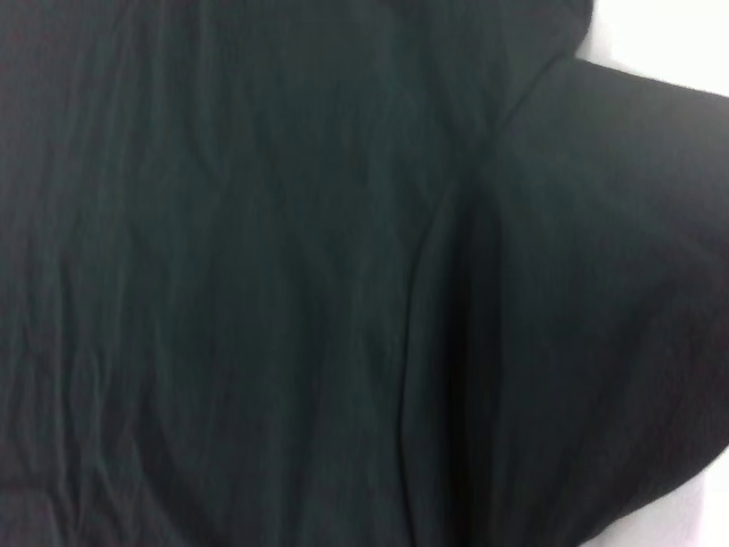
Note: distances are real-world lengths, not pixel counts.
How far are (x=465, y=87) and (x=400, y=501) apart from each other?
5.67 inches

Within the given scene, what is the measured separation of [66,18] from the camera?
40.5cm

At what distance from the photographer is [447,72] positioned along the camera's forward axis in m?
0.250

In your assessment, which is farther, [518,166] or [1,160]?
[1,160]

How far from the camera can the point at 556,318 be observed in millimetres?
211

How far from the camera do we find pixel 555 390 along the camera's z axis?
0.206 metres

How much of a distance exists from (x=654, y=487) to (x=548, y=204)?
0.290ft

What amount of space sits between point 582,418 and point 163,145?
0.761ft

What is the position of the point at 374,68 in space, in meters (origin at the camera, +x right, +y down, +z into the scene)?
(0.001, -0.081, 0.270)

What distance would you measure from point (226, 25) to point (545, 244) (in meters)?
0.193

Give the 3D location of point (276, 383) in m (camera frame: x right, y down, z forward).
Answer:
(-0.037, 0.042, 0.265)

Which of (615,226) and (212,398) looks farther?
(212,398)

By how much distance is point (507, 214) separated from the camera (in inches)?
8.91

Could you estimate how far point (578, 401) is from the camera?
201 mm

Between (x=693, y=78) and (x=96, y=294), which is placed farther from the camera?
(x=96, y=294)

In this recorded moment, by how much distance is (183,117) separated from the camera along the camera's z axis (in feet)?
1.072

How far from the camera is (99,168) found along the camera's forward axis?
0.355 metres

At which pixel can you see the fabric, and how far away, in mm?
(251, 285), 282 mm
